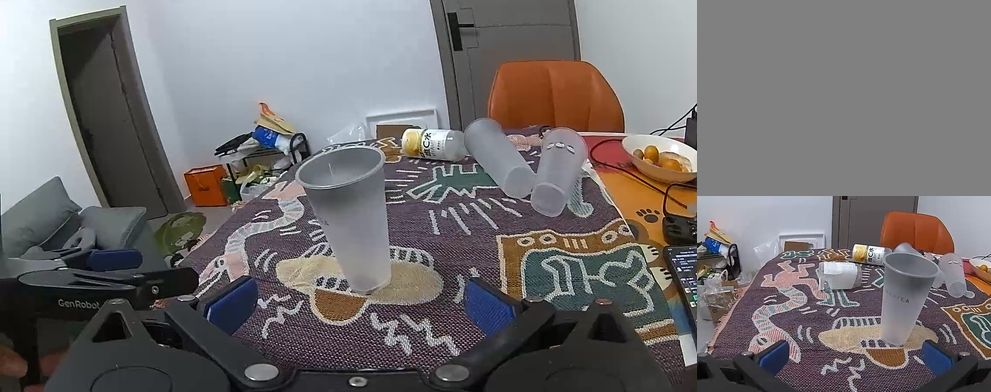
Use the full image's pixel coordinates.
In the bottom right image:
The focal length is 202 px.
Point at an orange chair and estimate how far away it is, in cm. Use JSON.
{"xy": [917, 232], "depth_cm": 106.4}
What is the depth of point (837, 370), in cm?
27.7
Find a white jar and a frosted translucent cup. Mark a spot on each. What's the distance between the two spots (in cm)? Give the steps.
White jar: pixel (838, 275), depth ≈ 45.5 cm
Frosted translucent cup: pixel (902, 302), depth ≈ 27.2 cm
Offset in the image plane ≈ 11.6 cm
Depth offset = 45.5 − 27.2 = 18.3 cm
Distance = √(offset in the image plane² + depth offset²) = √(11.6² + 18.3²) = 21.7 cm
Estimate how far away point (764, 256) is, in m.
1.62
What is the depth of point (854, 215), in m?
1.80
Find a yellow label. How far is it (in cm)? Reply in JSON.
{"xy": [868, 254], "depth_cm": 61.6}
